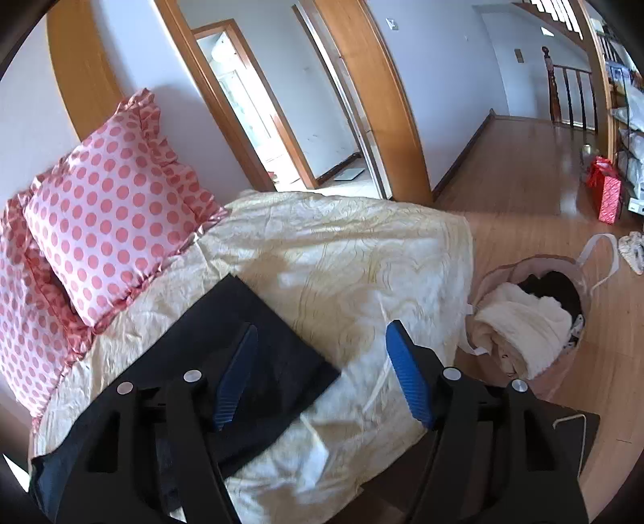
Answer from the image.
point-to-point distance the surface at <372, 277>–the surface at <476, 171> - 197.2cm
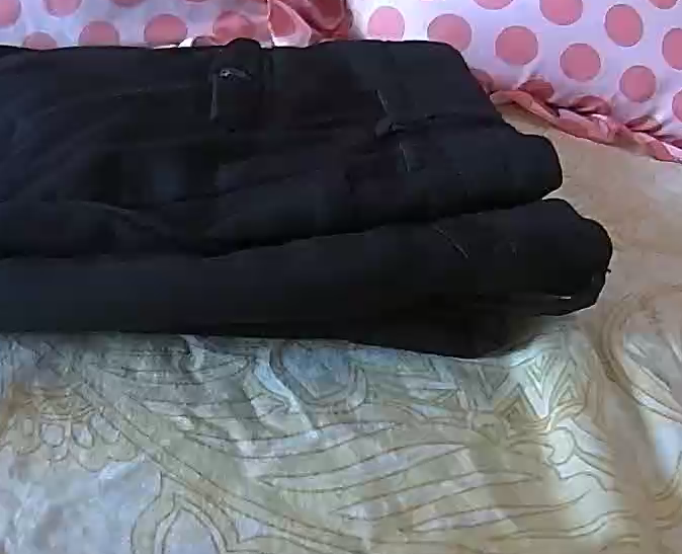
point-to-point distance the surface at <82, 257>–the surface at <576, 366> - 13.9cm
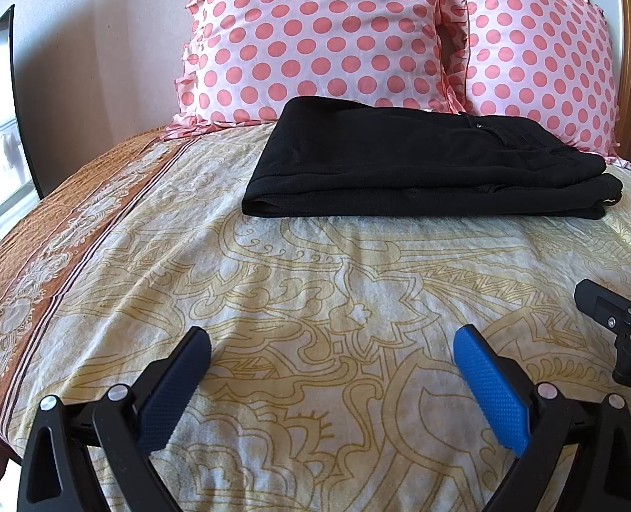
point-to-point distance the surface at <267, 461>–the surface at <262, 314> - 6.7cm
